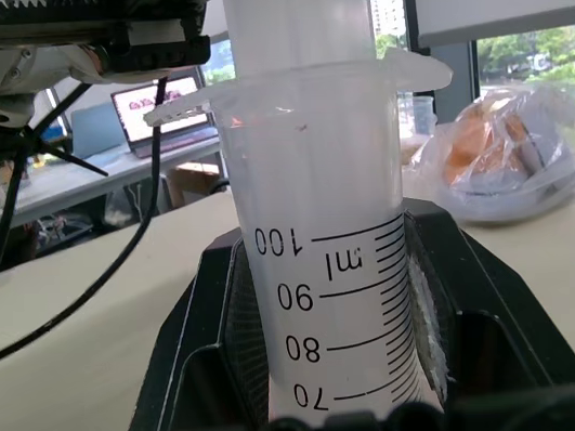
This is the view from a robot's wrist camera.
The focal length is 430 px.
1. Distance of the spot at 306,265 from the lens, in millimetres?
around 73 millimetres
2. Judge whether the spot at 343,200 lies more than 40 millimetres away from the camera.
yes
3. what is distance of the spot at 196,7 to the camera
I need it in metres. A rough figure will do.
around 0.15 metres
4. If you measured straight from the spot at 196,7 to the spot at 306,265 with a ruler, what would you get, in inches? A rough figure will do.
around 5 inches
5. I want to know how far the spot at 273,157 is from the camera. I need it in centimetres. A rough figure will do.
around 7 centimetres
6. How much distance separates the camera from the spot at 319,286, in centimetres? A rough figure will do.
around 7 centimetres
